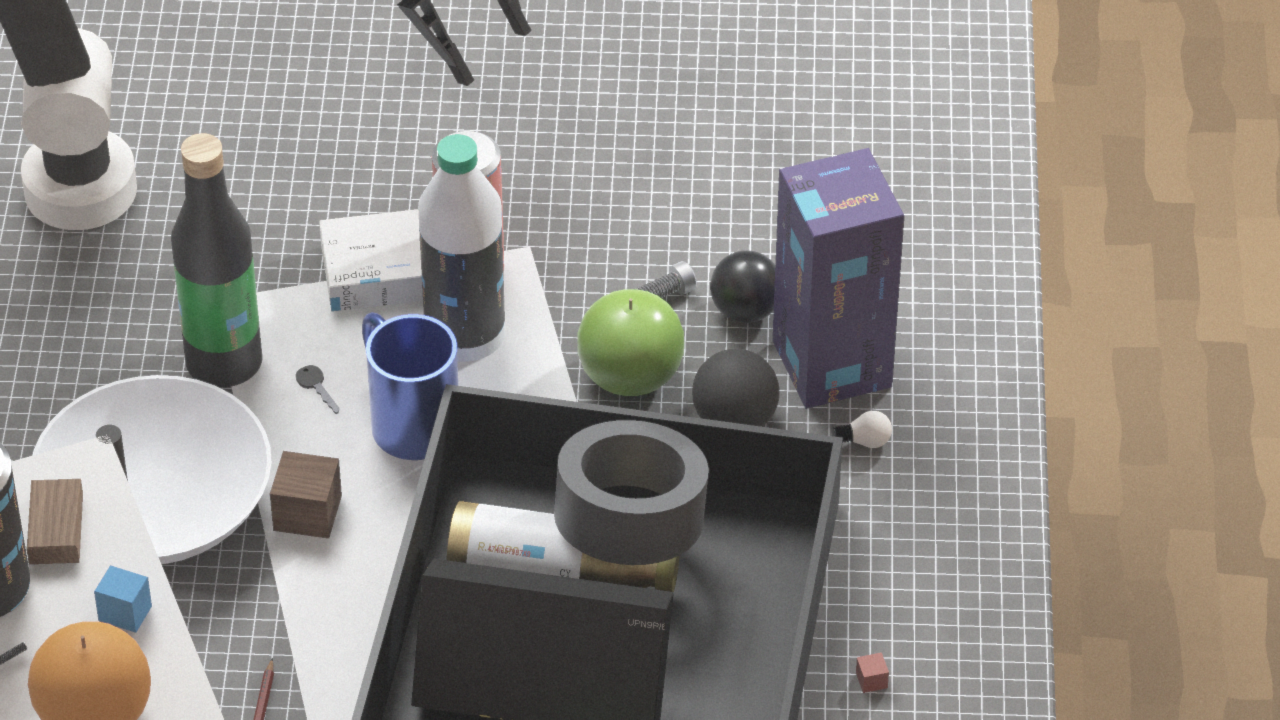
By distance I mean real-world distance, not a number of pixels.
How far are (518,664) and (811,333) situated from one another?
368 mm

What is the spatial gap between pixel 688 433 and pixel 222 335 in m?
0.37

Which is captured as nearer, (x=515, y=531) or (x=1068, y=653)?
(x=515, y=531)

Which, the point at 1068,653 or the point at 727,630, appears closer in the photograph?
the point at 727,630

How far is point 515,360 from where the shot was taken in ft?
10.62

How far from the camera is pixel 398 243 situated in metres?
3.28

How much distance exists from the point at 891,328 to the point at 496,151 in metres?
0.33

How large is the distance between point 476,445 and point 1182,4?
1.82 meters

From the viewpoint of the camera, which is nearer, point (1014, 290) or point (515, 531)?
point (515, 531)

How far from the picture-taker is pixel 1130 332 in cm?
440.8

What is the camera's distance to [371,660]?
2942 mm

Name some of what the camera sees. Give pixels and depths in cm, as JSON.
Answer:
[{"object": "ball", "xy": [744, 286], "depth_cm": 322.4}, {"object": "mug", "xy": [407, 379], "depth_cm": 310.2}]

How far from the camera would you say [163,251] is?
3.32m

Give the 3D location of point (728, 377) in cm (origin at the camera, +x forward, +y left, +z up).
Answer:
(314.1, -6.7, -1.3)

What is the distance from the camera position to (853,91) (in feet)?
11.29

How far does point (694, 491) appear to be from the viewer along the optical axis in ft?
9.87

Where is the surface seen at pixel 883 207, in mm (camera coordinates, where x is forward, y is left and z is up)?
(3083, -180, 113)

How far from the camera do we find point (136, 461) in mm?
3160
